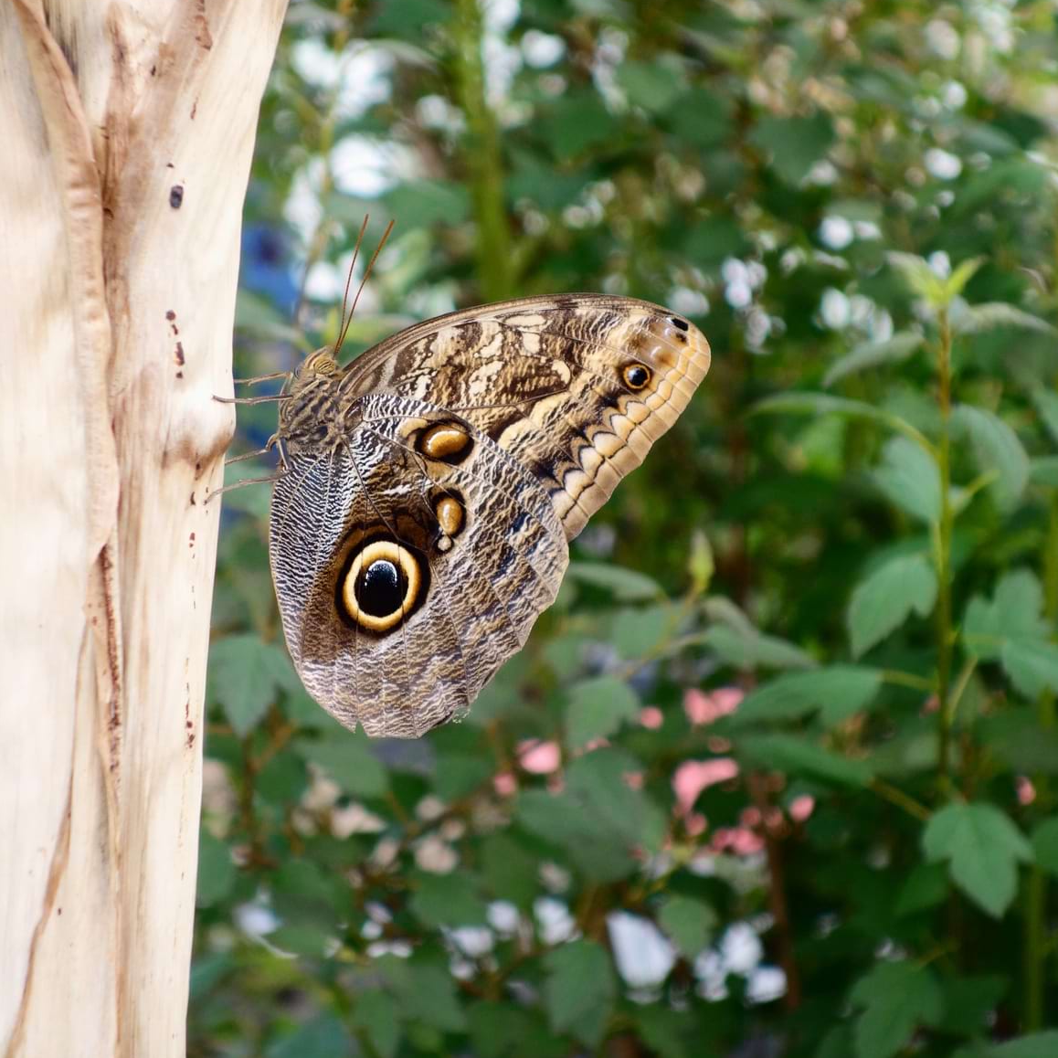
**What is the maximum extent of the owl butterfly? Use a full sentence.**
The longest measurement of the owl butterfly is around 9.6 cm.

